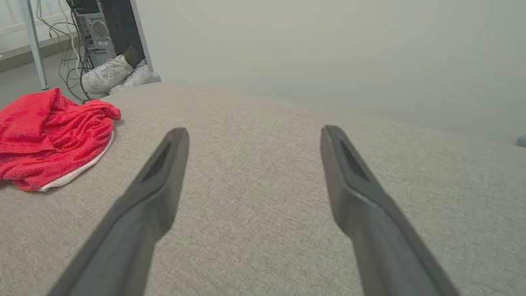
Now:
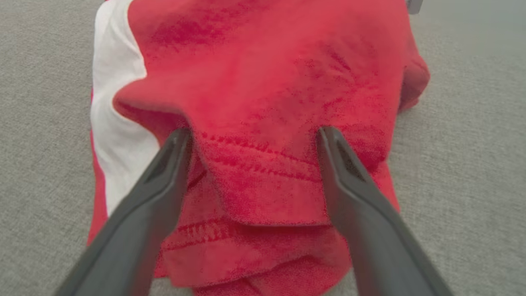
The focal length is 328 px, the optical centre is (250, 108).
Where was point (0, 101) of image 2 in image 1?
[231, 262]
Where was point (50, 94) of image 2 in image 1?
[275, 261]
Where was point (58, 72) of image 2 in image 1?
[274, 233]
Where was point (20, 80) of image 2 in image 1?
[242, 238]
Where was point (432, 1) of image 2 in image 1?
out of view
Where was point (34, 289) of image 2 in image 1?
out of view
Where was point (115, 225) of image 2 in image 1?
on the gripper
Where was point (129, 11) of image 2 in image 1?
hidden
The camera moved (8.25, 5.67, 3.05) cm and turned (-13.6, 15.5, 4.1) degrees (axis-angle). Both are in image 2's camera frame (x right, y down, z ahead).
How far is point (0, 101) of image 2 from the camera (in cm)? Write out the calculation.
Same point in image 1: (231, 262)
Lens distortion: small
Without the rotation = (231, 262) rotated by (13.6, -15.5, -4.1) degrees = (152, 184)
Parallax in x = 152 - 0 = 152 px
Pixels from centre = 152 - 250 = -98 px
Depth = (focal length × move right - pixels from centre × move ahead) / parallax = (328 × 8.25 - (-98) × 3.05) / 152 = (2706 - (-298.9)) / 152 = 3004.9 / 152 = 19.8 cm
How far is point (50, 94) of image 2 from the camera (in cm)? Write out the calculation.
Same point in image 1: (275, 261)
Lens distortion: small
Without the rotation = (275, 261) rotated by (13.6, -15.5, -4.1) degrees = (194, 176)
Parallax in x = 194 - 50 = 144 px
Pixels from centre = 194 - 250 = -56 px
Depth = (focal length × move right - pixels from centre × move ahead) / parallax = (328 × 8.25 - (-56) × 3.05) / 144 = (2706 - (-170.8)) / 144 = 2876.8 / 144 = 20.0 cm
